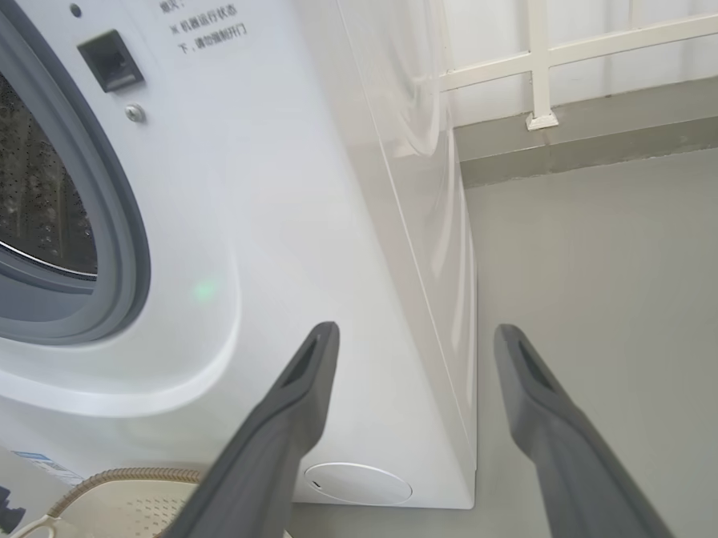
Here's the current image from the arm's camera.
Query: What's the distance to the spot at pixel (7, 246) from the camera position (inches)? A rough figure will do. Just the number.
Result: 15
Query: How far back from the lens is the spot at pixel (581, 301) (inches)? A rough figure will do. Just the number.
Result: 21
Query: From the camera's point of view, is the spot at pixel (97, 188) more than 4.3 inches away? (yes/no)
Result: Yes
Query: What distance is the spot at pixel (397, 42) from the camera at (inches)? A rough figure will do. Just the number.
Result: 10
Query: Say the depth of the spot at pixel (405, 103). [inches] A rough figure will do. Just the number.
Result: 10
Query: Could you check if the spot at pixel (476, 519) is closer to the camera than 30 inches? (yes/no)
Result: Yes
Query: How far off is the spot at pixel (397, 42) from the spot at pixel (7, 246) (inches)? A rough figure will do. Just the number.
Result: 16
